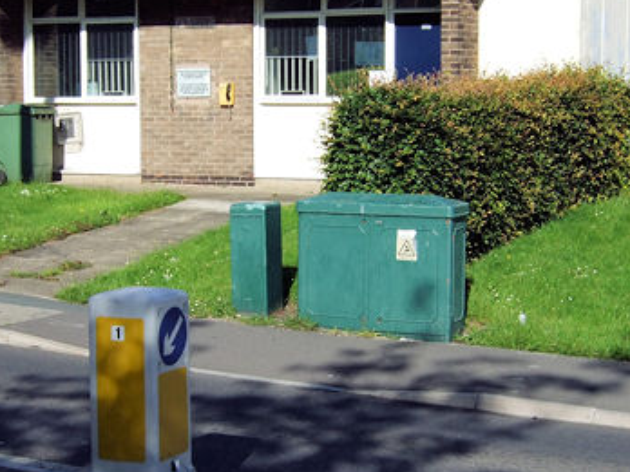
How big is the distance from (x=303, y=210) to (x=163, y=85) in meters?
9.23

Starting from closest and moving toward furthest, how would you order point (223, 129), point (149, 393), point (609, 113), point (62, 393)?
point (149, 393)
point (62, 393)
point (609, 113)
point (223, 129)

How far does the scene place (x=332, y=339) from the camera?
11.3 meters

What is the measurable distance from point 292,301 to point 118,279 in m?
2.09

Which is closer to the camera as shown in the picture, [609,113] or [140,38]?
[609,113]

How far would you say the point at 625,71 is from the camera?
19399 mm

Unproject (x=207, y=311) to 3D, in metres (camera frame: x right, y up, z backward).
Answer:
(-1.02, -0.72, -12.28)

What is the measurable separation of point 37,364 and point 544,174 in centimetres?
705

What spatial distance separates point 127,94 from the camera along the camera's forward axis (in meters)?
21.0

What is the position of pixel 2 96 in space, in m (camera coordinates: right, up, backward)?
(-5.11, 2.28, -21.20)

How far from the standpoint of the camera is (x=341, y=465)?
762 cm

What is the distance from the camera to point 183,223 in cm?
1699

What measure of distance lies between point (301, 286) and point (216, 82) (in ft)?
29.2

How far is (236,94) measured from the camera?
19927mm

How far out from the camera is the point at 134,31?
20.7 meters

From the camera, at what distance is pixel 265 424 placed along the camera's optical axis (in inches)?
336

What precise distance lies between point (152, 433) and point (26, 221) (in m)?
11.3

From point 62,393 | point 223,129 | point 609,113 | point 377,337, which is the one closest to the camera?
point 62,393

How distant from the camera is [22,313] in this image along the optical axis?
12.0 meters

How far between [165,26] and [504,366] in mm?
11571

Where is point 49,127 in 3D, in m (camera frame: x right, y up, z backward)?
(-4.26, 1.75, -20.86)

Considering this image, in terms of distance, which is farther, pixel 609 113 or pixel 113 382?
pixel 609 113

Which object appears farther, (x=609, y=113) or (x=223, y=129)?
(x=223, y=129)
